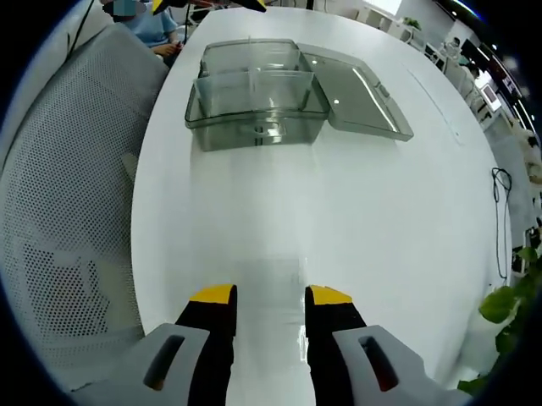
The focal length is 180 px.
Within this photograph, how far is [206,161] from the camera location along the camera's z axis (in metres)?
0.16

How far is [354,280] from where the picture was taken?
5.30 inches

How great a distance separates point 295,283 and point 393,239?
0.11 meters

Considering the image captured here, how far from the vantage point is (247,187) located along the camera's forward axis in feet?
0.50

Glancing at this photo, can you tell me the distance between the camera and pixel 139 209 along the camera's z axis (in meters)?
0.14

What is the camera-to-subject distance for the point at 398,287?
13.3cm

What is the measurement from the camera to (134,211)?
0.14 metres

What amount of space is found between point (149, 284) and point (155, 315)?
0.097ft

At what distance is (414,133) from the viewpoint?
7.50 inches

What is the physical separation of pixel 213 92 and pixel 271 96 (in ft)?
0.24

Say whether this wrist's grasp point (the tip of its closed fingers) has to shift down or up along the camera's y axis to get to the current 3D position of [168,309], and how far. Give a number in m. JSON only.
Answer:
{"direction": "down", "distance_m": 0.027}

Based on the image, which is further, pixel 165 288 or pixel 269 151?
pixel 269 151

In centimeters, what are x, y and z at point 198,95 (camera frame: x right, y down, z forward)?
(-7.0, -10.7, 13.7)

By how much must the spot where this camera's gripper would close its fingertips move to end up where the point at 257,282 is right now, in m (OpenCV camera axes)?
(-0.015, -0.002, 0.006)

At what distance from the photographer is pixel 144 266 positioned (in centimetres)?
12.6

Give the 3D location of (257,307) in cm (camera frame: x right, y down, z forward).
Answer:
(-1.1, 7.9, 12.6)

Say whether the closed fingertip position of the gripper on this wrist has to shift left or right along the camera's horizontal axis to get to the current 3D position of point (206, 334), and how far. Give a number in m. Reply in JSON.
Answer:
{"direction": "left", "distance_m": 0.031}

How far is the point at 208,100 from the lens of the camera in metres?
0.15

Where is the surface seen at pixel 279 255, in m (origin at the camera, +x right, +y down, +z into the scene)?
(0.006, 0.038, 0.138)

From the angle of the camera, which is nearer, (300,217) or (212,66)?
(300,217)

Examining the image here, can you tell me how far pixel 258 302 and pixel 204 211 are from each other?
87 mm

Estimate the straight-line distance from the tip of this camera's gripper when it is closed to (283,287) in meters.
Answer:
0.008

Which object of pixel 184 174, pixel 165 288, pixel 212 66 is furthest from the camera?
pixel 212 66

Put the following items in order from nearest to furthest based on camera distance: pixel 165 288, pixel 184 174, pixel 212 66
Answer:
pixel 165 288 → pixel 184 174 → pixel 212 66

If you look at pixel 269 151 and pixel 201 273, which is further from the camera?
pixel 269 151

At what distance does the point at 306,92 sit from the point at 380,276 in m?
0.19

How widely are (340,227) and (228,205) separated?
0.318 ft
